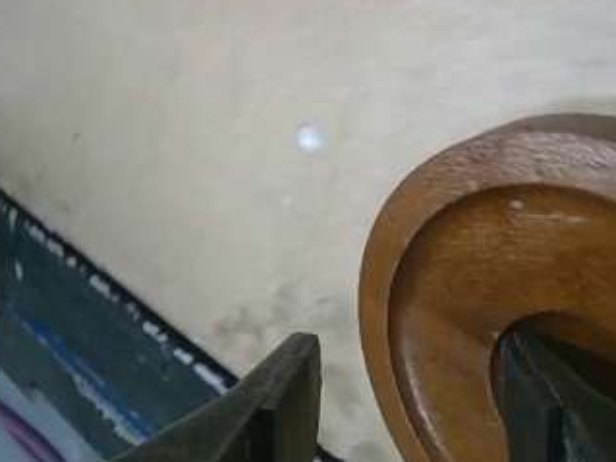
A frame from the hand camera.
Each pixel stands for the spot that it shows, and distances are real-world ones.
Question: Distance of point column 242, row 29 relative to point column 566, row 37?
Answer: ~8.8 cm

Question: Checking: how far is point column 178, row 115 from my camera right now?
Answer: ~22.2 cm

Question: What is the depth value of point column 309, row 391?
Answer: ~13.1 cm

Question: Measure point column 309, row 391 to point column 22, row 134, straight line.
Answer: ~23.0 cm

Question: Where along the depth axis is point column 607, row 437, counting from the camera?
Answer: ~8.6 cm

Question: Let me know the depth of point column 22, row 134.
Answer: ~32.1 cm

